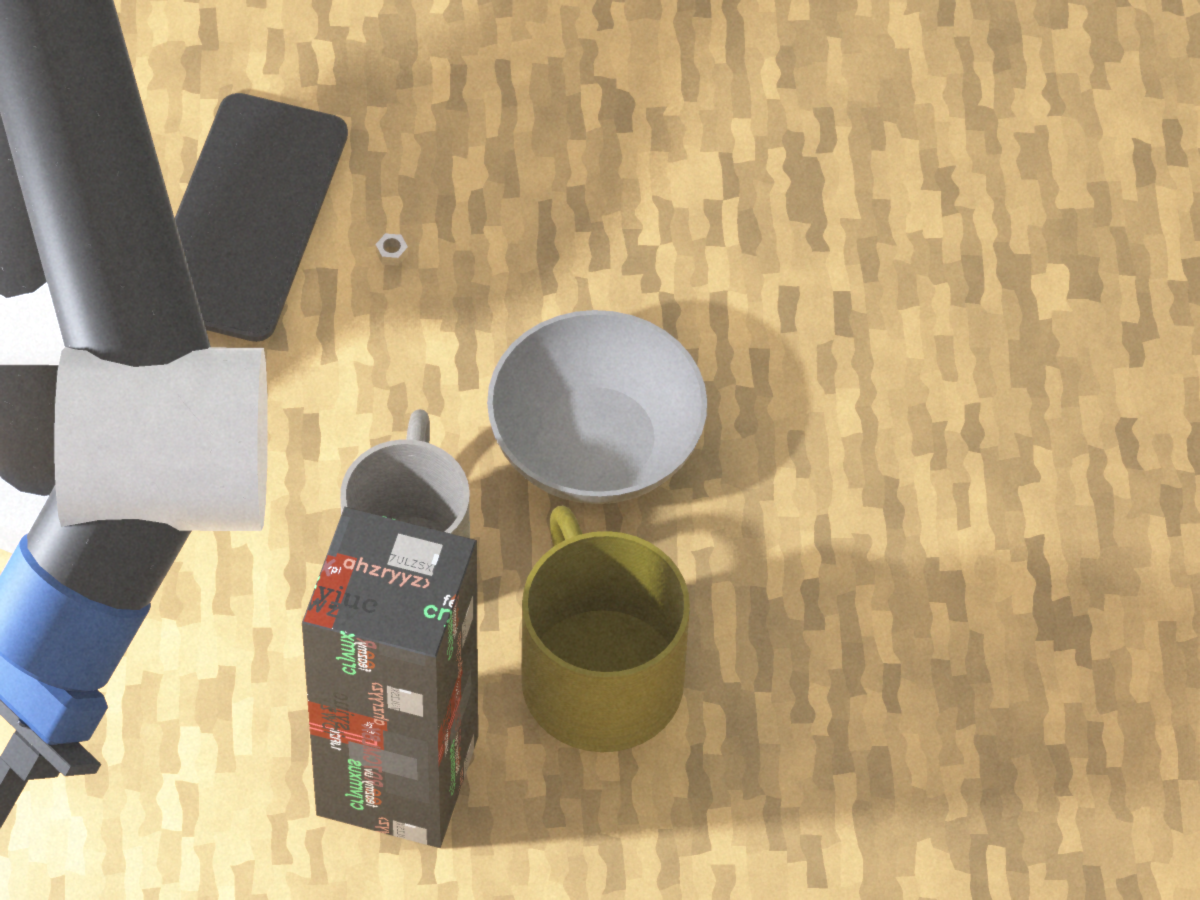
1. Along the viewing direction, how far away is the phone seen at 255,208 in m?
2.59 m
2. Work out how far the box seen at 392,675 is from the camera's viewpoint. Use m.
2.24 m
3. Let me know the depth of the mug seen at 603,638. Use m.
2.45 m
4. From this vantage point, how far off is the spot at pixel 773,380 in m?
2.54 m
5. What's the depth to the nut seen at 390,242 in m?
2.58 m
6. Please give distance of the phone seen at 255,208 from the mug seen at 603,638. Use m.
0.34 m
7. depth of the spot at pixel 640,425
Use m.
2.52 m
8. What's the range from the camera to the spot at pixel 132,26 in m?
2.67 m
